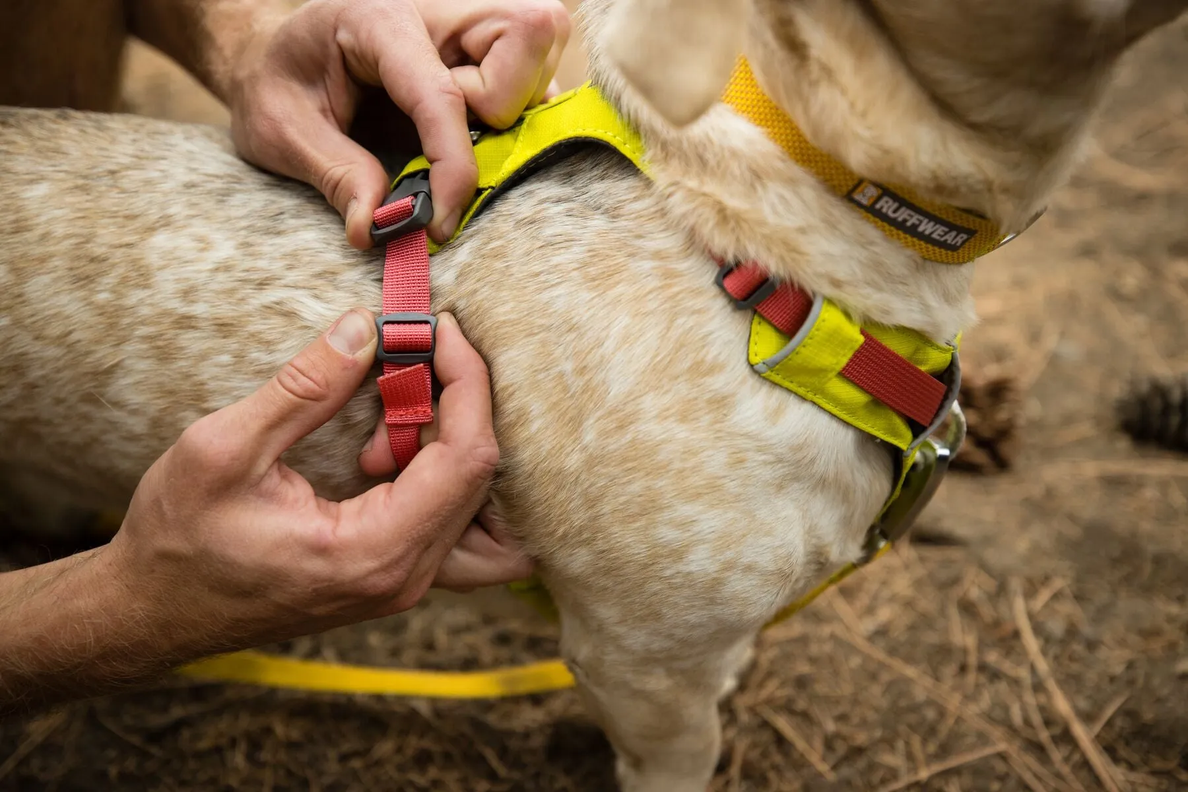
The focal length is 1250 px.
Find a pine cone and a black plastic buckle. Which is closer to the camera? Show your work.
Pine cone: pixel (989, 425), depth ≈ 85.0 cm
Black plastic buckle: pixel (417, 208), depth ≈ 49.8 cm
Depths: 49.8 < 85.0
Closer: black plastic buckle
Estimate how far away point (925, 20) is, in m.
0.412
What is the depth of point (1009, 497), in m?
0.835
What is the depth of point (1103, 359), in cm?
95.7
